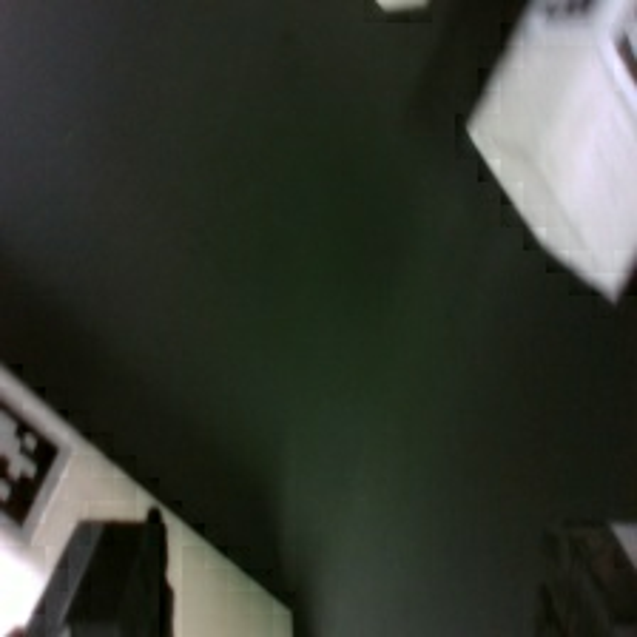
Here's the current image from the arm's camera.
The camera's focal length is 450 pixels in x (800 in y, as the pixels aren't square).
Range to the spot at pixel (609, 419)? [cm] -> 14.5 cm.
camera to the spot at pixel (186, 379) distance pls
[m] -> 0.126 m.
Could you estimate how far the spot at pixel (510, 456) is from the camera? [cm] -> 14.3 cm.
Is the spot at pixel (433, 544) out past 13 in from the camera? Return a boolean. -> False
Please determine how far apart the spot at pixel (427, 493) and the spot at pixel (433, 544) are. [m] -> 0.011 m.
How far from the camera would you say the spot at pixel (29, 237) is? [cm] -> 11.4 cm.
